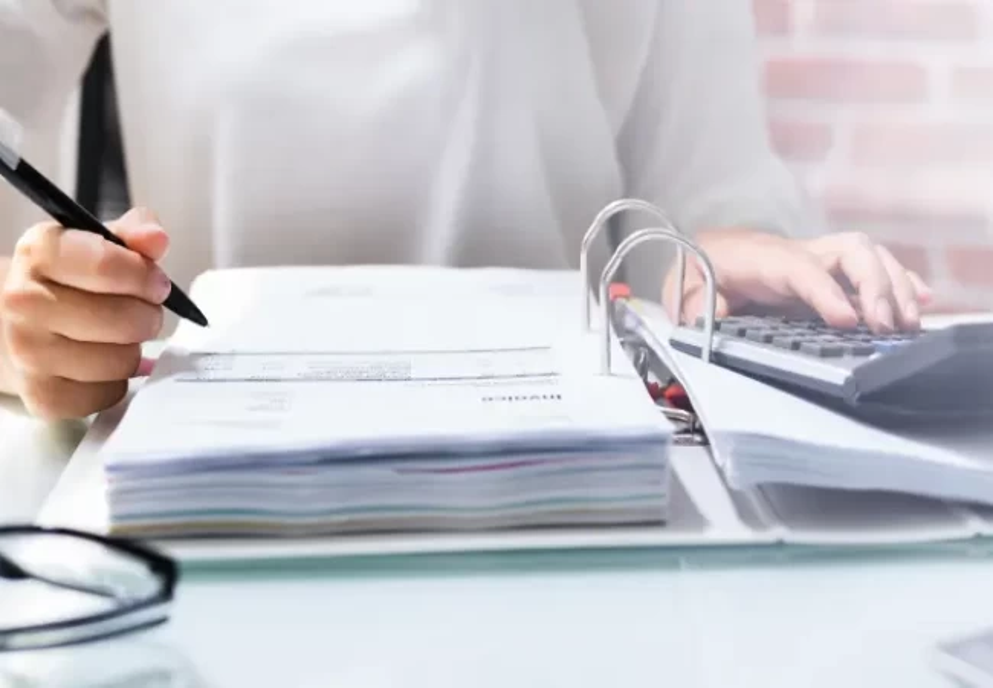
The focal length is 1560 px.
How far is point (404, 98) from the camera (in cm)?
99.9
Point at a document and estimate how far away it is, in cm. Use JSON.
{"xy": [388, 405], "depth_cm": 60.8}
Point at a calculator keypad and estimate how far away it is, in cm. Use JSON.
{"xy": [810, 337], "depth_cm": 69.6}
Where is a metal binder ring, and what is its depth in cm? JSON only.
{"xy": [624, 254], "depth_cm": 68.5}
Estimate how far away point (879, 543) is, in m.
0.580
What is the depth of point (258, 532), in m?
0.578
